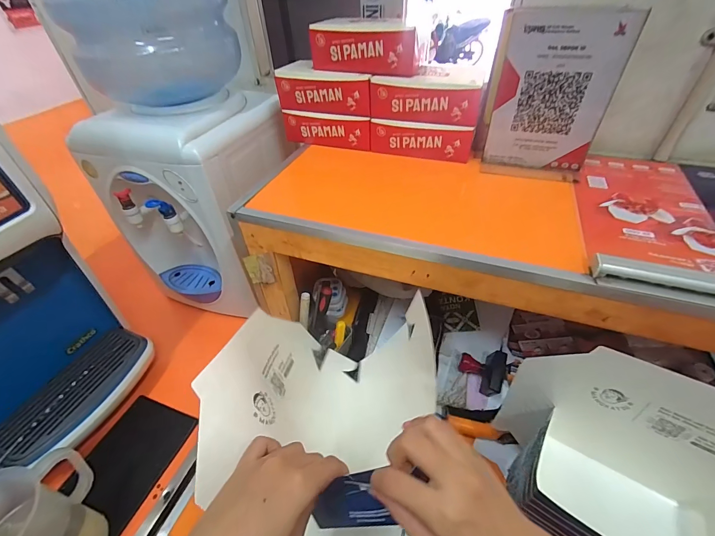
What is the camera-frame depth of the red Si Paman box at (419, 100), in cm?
54.0
